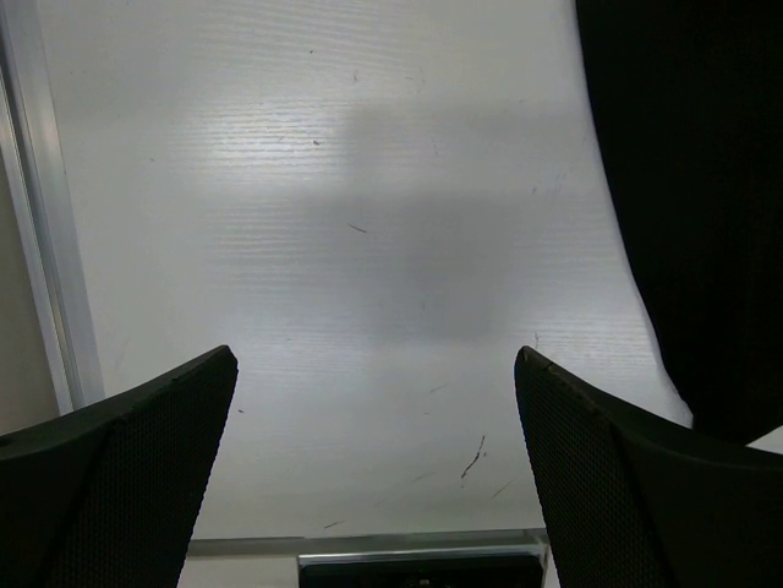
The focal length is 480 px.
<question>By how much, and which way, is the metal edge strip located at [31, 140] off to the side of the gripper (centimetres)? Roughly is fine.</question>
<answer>left by 21</answer>
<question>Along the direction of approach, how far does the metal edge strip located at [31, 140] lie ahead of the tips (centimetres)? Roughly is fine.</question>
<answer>17</answer>
